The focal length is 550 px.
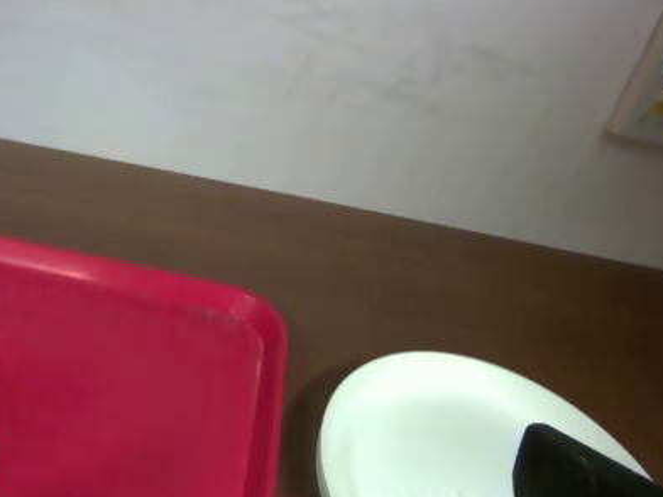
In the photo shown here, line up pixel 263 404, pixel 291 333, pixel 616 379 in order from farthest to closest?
pixel 616 379 > pixel 291 333 > pixel 263 404

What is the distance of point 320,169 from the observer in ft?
2.04

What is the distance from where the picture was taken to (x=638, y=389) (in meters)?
0.47

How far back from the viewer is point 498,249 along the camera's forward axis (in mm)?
643

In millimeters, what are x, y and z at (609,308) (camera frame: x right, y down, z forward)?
(268, 59, 579)

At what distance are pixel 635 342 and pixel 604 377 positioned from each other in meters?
0.09

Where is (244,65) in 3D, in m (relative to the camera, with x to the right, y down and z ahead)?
(-0.091, -0.190, 0.560)

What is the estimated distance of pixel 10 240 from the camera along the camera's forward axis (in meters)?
0.39

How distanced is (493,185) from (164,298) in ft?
1.33

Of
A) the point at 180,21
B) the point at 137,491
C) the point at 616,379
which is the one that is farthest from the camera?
the point at 180,21

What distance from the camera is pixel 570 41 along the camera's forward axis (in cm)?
57.3

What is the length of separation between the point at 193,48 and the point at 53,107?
17.3 cm

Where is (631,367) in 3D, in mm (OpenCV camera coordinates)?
(244, 99, 492)

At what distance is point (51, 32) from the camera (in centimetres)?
52.8

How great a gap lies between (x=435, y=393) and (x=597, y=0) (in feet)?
1.38

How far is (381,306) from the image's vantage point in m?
0.47

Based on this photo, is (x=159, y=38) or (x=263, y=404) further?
(x=159, y=38)

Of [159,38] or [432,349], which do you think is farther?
[159,38]

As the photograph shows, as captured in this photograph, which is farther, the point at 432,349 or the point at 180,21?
the point at 180,21

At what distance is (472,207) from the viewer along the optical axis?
65.7cm

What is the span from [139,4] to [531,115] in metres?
0.42

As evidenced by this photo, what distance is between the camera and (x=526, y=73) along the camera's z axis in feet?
1.92

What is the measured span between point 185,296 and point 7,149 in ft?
1.06
